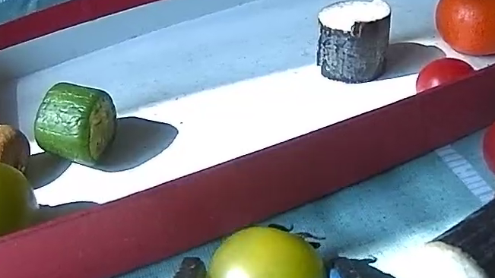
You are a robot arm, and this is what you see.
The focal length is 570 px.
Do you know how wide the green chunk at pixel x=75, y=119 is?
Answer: 3 cm
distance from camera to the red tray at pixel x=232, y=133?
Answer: 24 cm
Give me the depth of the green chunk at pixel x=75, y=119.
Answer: 22 cm
